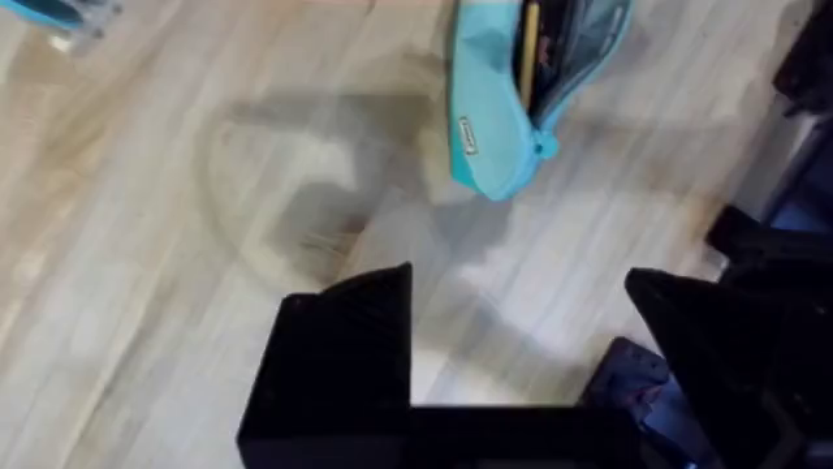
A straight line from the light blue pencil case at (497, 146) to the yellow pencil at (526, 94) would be 6.2 cm long.
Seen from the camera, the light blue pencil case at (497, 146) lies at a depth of 38.7 cm.
